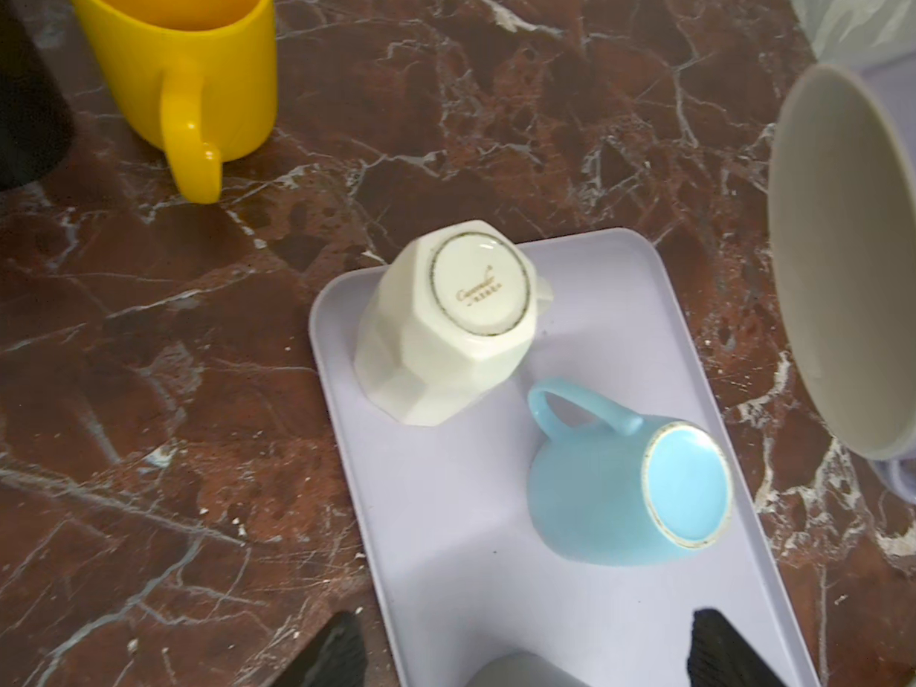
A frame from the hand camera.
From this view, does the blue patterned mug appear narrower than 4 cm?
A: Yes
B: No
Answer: B
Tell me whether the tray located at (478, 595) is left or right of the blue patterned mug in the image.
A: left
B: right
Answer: A
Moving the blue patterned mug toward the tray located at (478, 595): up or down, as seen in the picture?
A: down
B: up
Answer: A
